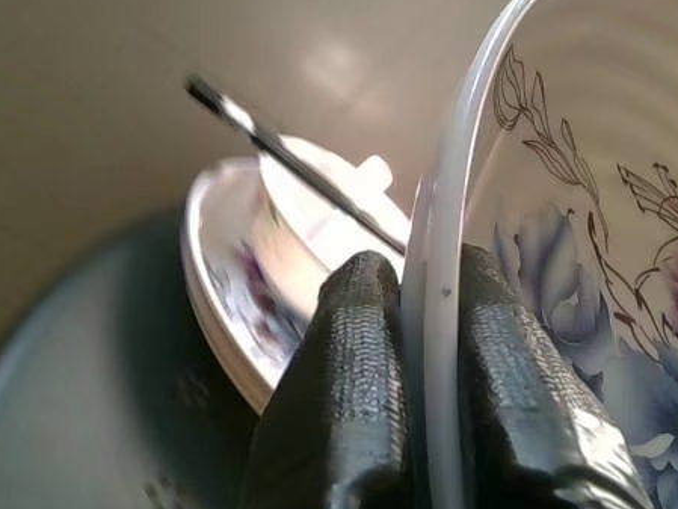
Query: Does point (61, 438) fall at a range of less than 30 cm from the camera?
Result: Yes.
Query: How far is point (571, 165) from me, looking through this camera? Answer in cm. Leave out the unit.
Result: 15.6
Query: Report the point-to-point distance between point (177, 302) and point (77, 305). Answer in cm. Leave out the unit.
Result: 4.9
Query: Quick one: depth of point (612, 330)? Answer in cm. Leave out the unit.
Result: 15.8
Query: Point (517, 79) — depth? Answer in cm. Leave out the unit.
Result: 13.0
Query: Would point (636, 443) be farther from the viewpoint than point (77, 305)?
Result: No.
